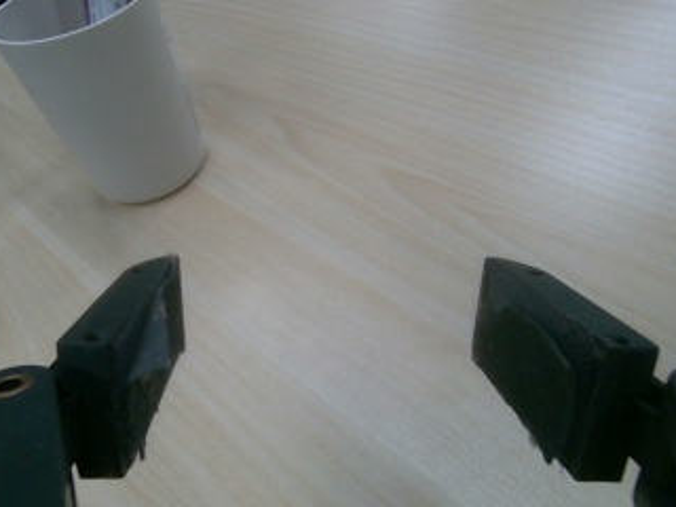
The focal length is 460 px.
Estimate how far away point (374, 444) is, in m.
0.16
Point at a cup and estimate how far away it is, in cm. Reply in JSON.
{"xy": [96, 70], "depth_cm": 19.5}
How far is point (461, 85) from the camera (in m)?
0.28
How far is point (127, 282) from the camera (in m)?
0.09
